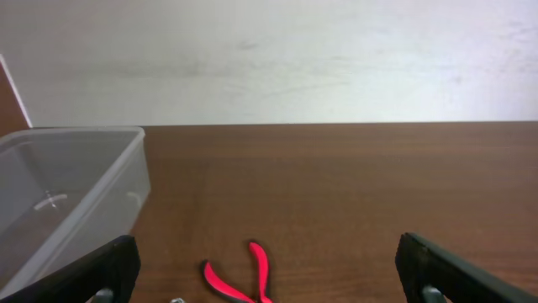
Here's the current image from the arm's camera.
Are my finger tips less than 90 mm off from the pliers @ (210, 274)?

No

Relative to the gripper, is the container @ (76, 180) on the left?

Yes

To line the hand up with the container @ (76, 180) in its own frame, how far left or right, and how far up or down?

0.293 m left, 0.147 m down

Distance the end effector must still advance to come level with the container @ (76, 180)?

~0.277 m

